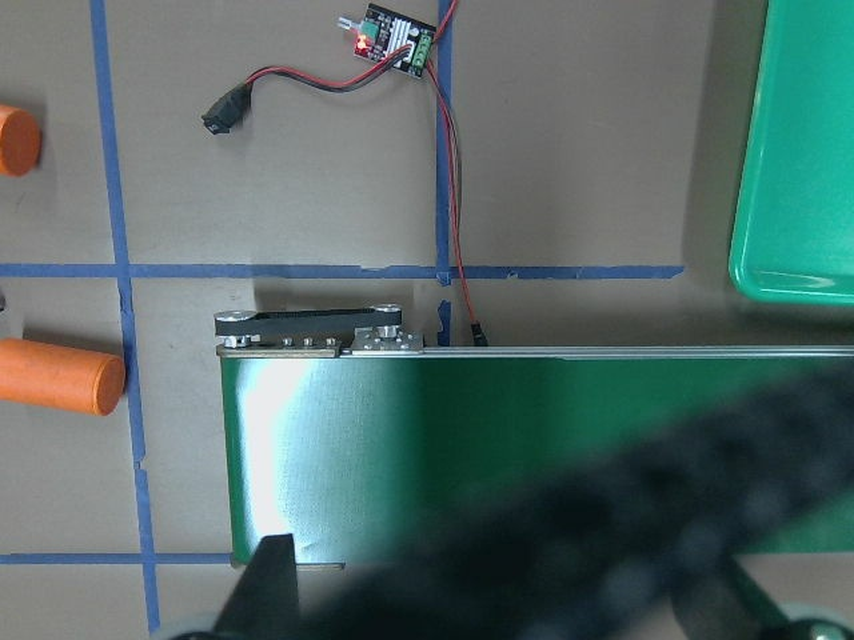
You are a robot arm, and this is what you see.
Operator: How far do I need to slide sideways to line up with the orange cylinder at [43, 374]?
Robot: Left 28.8 cm.
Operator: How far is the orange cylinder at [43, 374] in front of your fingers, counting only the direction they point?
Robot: 27.3 cm.
